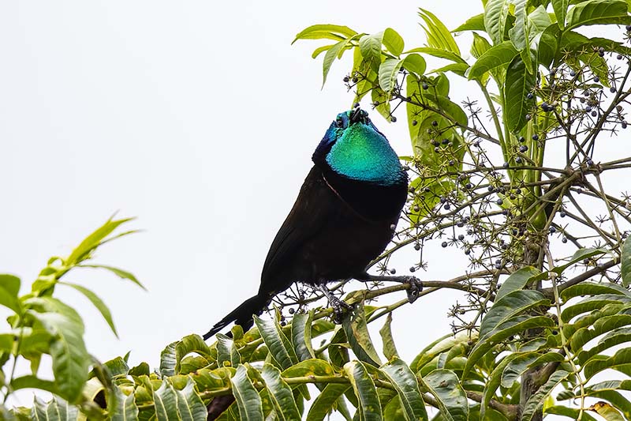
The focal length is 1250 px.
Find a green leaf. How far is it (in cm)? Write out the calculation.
Pixel: (63, 343)
Endpoints: (48, 297), (79, 395)
Size in pixels = sqrt((79 - 48)**2 + (395 - 297)**2) = 103 px
Actual size ~ 11.0 cm
Distance from the camera = focal length * actual size / size in pixels = 1250 * 11.0 / 103 = 133.5 cm
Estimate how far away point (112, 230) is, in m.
1.42
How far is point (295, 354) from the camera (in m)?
1.95
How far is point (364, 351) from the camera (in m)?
2.01
